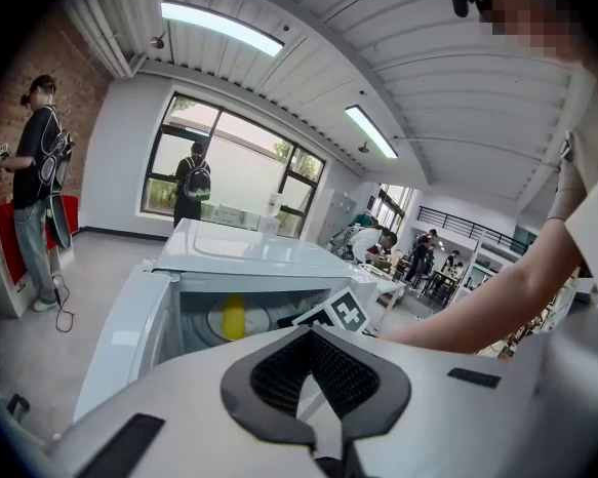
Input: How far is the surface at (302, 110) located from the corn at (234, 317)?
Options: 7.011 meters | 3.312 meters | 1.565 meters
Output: 3.312 meters
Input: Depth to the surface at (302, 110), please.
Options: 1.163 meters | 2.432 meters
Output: 2.432 meters
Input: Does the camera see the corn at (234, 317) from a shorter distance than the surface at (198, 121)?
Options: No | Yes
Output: Yes
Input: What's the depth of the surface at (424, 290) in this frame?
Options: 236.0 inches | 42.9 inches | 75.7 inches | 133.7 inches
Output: 133.7 inches
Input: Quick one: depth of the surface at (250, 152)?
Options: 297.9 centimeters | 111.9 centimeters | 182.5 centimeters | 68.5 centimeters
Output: 297.9 centimeters
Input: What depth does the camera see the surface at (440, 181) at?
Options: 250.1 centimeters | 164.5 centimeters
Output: 250.1 centimeters
